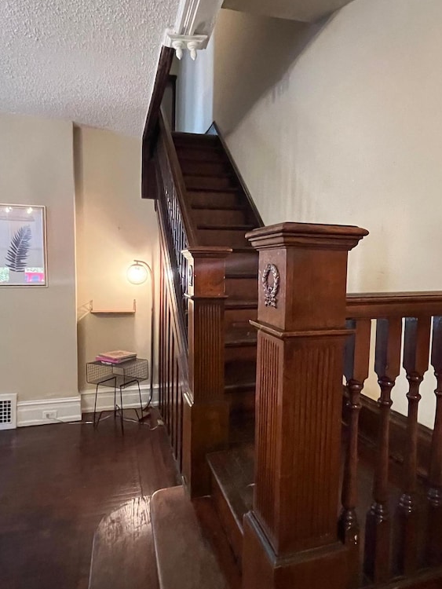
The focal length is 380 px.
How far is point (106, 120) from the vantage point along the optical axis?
324 centimetres

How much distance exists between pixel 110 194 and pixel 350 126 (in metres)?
2.38

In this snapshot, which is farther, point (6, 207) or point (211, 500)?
point (6, 207)

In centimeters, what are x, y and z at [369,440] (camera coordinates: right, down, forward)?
(70, 68, 178)

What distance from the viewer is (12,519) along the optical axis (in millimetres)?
2063

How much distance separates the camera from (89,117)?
3185 mm

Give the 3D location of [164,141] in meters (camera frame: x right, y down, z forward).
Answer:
(-0.43, -1.17, 2.94)

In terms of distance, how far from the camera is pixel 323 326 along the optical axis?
0.87 meters

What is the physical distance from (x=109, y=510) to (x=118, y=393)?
1594 millimetres

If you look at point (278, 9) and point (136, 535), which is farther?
point (278, 9)

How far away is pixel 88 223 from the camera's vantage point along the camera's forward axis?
357cm

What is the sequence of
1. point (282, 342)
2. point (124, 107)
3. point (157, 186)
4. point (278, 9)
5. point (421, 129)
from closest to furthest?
point (282, 342) → point (421, 129) → point (278, 9) → point (124, 107) → point (157, 186)

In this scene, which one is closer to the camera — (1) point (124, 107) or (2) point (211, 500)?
(2) point (211, 500)

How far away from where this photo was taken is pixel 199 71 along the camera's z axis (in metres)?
4.82

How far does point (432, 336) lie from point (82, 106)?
2.94 meters

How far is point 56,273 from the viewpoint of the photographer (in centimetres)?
333

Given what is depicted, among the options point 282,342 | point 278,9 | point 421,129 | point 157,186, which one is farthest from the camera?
point 157,186

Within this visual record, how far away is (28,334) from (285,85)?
9.41 feet

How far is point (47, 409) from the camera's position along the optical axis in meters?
3.34

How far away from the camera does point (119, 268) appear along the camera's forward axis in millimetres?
3678

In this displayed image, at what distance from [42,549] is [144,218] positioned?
270 cm

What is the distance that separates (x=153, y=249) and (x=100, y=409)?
1601 millimetres

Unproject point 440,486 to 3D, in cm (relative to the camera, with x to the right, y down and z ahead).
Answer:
(69, 61, 119)
